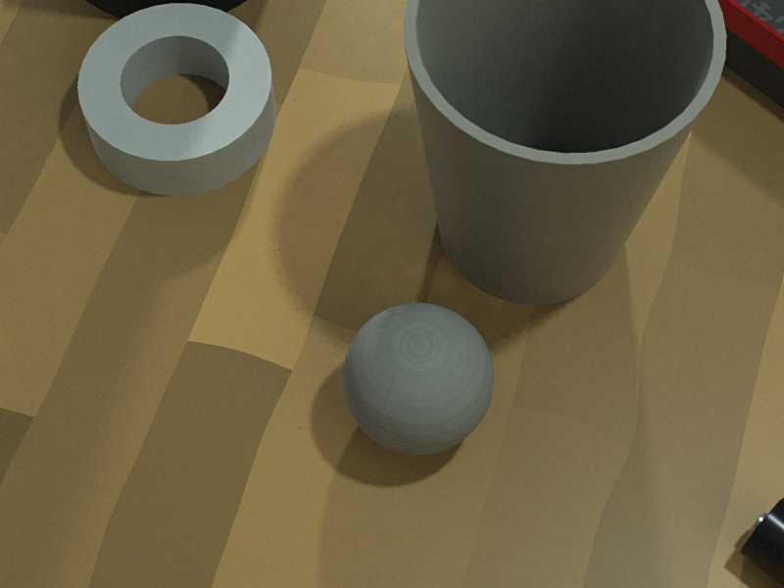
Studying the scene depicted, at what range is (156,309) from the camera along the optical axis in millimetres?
418

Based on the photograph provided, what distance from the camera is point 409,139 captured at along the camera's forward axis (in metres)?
0.45

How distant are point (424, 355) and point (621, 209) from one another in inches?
2.40

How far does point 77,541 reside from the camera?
38.6 cm

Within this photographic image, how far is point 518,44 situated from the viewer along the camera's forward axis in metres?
0.40

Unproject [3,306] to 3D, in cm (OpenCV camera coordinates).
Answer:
(-11.0, 0.3, 41.8)

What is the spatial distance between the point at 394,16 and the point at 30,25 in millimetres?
115

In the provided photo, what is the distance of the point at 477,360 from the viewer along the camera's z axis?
37.4cm

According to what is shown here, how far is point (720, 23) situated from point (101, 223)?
7.36 inches

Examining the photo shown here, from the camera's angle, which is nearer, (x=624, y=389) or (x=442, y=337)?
(x=442, y=337)

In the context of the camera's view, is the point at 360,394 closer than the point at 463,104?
Yes

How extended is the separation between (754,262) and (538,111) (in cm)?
7.6

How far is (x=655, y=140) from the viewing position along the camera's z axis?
336 mm

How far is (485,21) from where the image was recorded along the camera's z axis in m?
0.39

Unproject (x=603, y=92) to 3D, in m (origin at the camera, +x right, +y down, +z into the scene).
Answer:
(0.059, -0.056, 0.411)

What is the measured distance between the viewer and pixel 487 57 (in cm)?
40.3

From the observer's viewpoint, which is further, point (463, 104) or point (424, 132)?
point (463, 104)

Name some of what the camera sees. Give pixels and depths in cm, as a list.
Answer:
- ball (417, 378): 36.6 cm
